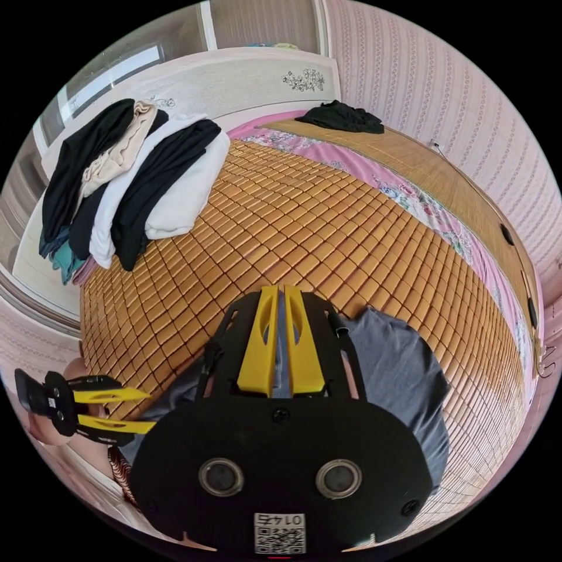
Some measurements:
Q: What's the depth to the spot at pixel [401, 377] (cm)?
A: Approximately 18.0 centimeters.
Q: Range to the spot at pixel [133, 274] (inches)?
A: Approximately 11.4 inches.
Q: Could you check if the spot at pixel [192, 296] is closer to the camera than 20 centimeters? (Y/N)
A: N.
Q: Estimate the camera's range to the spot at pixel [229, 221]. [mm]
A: Approximately 316 millimeters.
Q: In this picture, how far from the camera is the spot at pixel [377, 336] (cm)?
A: Approximately 20.7 centimeters.
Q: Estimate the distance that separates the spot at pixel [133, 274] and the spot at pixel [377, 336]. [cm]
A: Approximately 49.0 centimeters.
